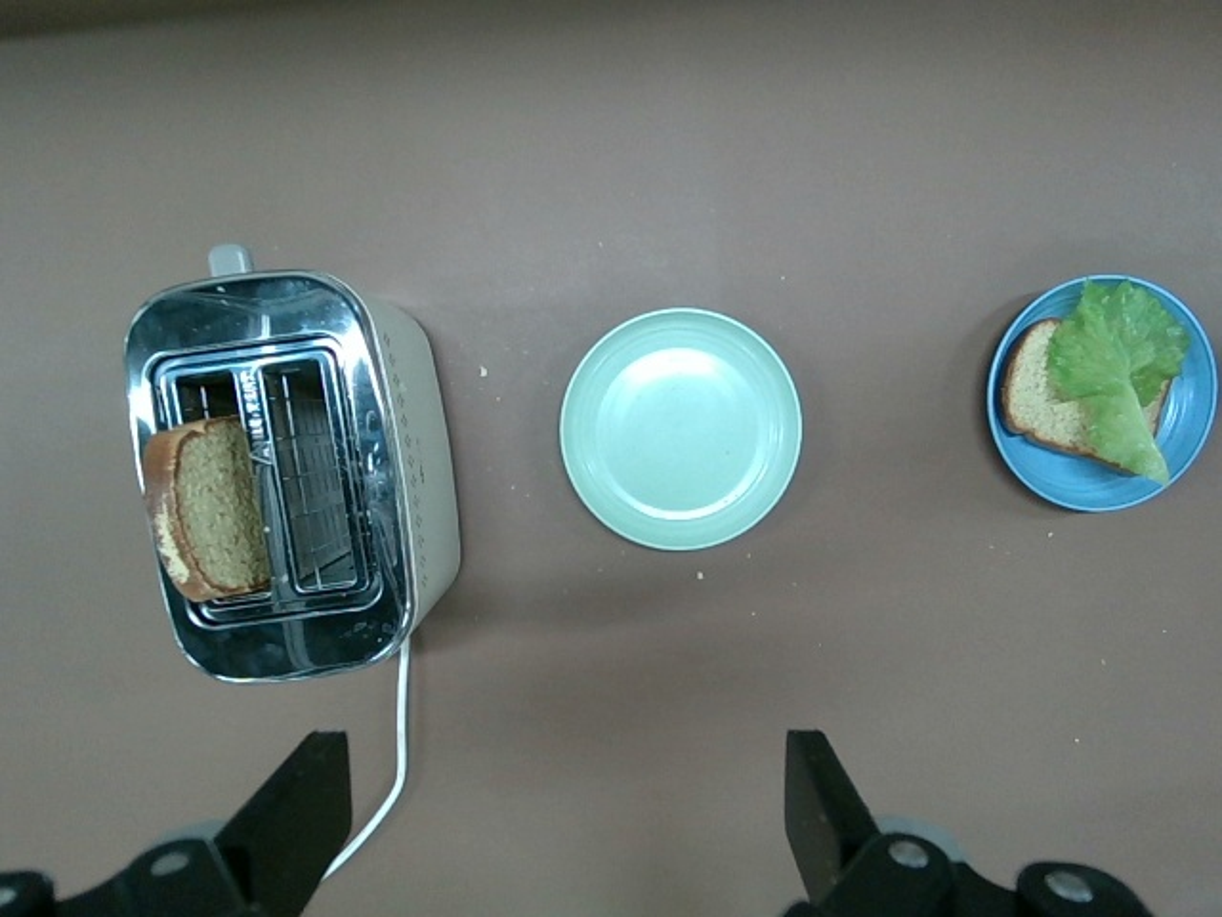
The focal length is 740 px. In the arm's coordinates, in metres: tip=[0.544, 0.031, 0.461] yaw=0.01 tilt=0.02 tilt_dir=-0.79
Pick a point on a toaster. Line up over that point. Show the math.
Toaster: at (325, 371)
Spot straight below the gripper: (597, 485)
Error right in the image: about -0.157 m
Error up in the image: about 0.093 m
Image right, in the arm's axes = (cos(yaw), sin(yaw)) = (cos(0.01), sin(0.01)) = (1.000, 0.010)
Image up, in the arm's axes = (-sin(yaw), cos(yaw)) = (-0.010, 1.000)
Move = error right * image right + error up * image up = -0.157 * (1.000, 0.010) + 0.093 * (-0.010, 1.000) = (-0.158, 0.091) m
New position = tip + move = (0.544, 0.031) + (-0.158, 0.091) = (0.386, 0.122) m
Distance to move = sqrt((-0.158)^2 + 0.091^2) = 0.182 m
Lined up already (within 0.02 m)? 0.182 >= 0.02, so no
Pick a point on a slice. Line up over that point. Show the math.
Slice: at (201, 497)
Spot straight below the gripper: (597, 485)
Error right in the image: about -0.222 m
Error up in the image: about 0.022 m
Image right, in the arm's axes = (cos(yaw), sin(yaw)) = (cos(0.01), sin(0.01)) = (1.000, 0.010)
Image up, in the arm's axes = (-sin(yaw), cos(yaw)) = (-0.010, 1.000)
Move = error right * image right + error up * image up = -0.222 * (1.000, 0.010) + 0.022 * (-0.010, 1.000) = (-0.222, 0.020) m
New position = tip + move = (0.544, 0.031) + (-0.222, 0.020) = (0.322, 0.051) m
Distance to move = sqrt((-0.222)^2 + 0.020^2) = 0.223 m
Lined up already (within 0.02 m)? 0.223 >= 0.02, so no
